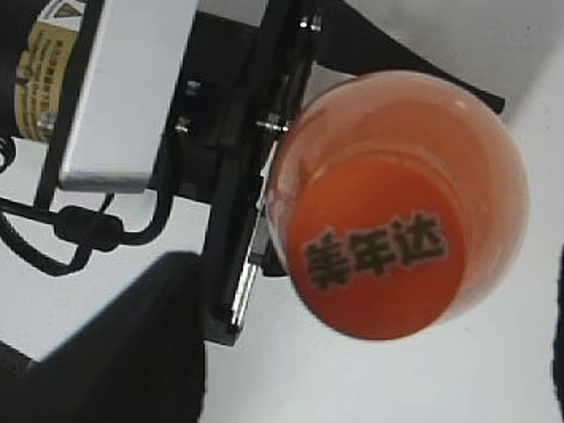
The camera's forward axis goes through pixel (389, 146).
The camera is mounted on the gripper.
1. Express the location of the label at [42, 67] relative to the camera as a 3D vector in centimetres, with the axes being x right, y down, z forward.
-11.3, -2.6, 25.6
